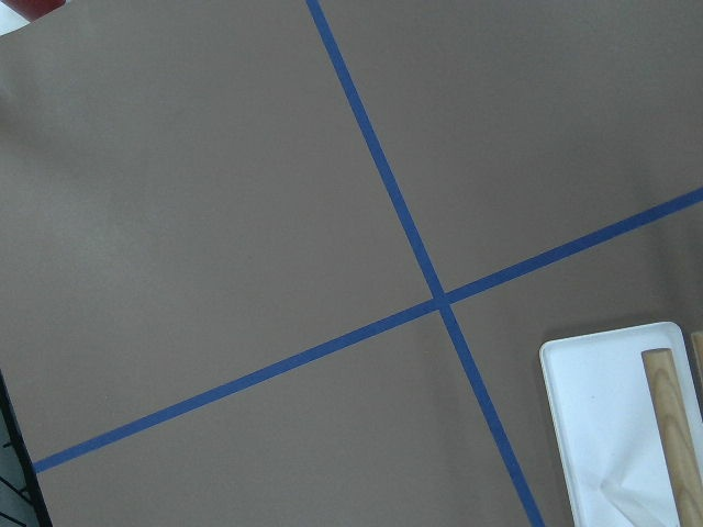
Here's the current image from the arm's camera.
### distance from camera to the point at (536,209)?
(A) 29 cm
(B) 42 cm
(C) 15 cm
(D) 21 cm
(B)

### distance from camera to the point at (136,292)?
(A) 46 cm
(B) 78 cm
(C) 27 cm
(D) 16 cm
(A)

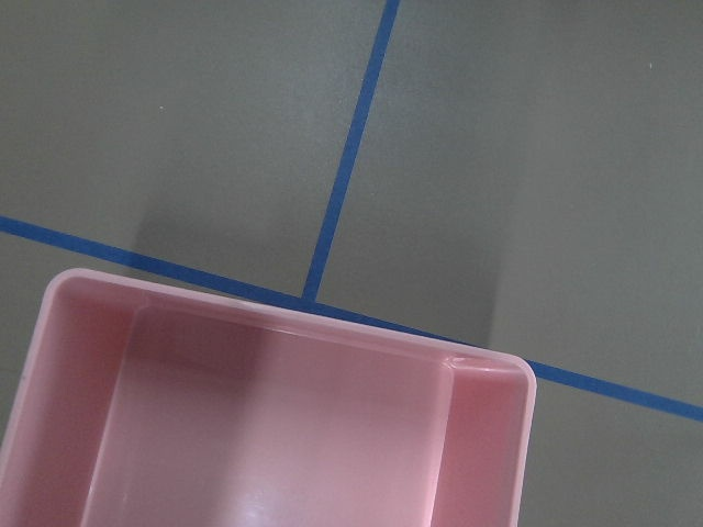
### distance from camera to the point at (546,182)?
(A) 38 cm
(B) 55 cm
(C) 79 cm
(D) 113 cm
(A)

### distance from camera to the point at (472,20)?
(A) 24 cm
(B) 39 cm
(B)

